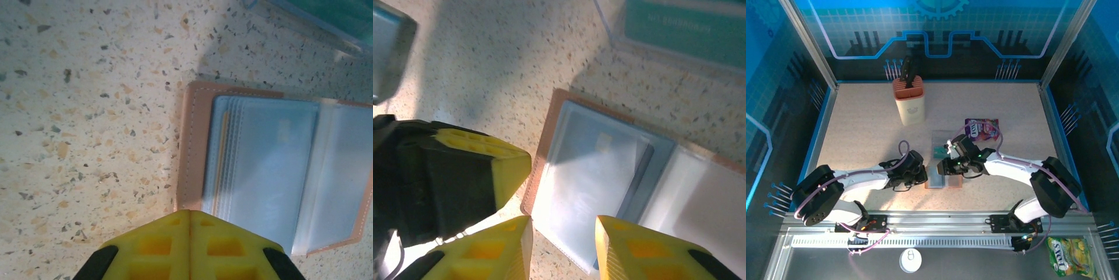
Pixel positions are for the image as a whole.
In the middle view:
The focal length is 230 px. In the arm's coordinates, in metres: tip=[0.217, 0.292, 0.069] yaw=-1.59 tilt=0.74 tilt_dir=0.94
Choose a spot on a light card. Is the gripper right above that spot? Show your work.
Light card: at (600, 169)
Where the gripper would land: (610, 199)
Gap right in the picture: about -0.005 m
Gap up in the picture: about 0.016 m
Picture right, in the arm's axes = (cos(yaw), sin(yaw)) = (cos(-1.59), sin(-1.59)) = (-0.019, -1.000)
Picture up, in the arm's axes = (-sin(yaw), cos(yaw)) = (1.000, -0.019)
Move = gap right * picture right + gap up * picture up = -0.005 * (-0.019, -1.000) + 0.016 * (1.000, -0.019) = (0.016, 0.005) m
New position = tip + move = (0.217, 0.292) + (0.016, 0.005) = (0.233, 0.297) m
Length of the move = sqrt(0.016^2 + 0.005^2) = 0.017 m
Lined up (within 0.02 m)? 0.017 < 0.02, so yes
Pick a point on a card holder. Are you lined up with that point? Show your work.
Card holder: at (548, 126)
Where the gripper would land: (610, 199)
Gap right in the picture: about -0.053 m
Gap up in the picture: about 0.042 m
Picture right, in the arm's axes = (cos(yaw), sin(yaw)) = (cos(-1.59), sin(-1.59)) = (-0.019, -1.000)
Picture up, in the arm's axes = (-sin(yaw), cos(yaw)) = (1.000, -0.019)
Move = gap right * picture right + gap up * picture up = -0.053 * (-0.019, -1.000) + 0.042 * (1.000, -0.019) = (0.043, 0.052) m
New position = tip + move = (0.217, 0.292) + (0.043, 0.052) = (0.260, 0.344) m
Length of the move = sqrt(0.043^2 + 0.052^2) = 0.067 m
Lined up (within 0.02 m)? 0.067 >= 0.02, so no
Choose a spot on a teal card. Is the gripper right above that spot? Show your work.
Teal card: at (682, 26)
Where the gripper would land: (610, 199)
Gap right in the picture: about 0.036 m
Gap up in the picture: about 0.083 m
Picture right, in the arm's axes = (cos(yaw), sin(yaw)) = (cos(-1.59), sin(-1.59)) = (-0.019, -1.000)
Picture up, in the arm's axes = (-sin(yaw), cos(yaw)) = (1.000, -0.019)
Move = gap right * picture right + gap up * picture up = 0.036 * (-0.019, -1.000) + 0.083 * (1.000, -0.019) = (0.082, -0.038) m
New position = tip + move = (0.217, 0.292) + (0.082, -0.038) = (0.299, 0.254) m
Length of the move = sqrt(0.082^2 + (-0.038)^2) = 0.090 m
Lined up (within 0.02 m)? 0.090 >= 0.02, so no
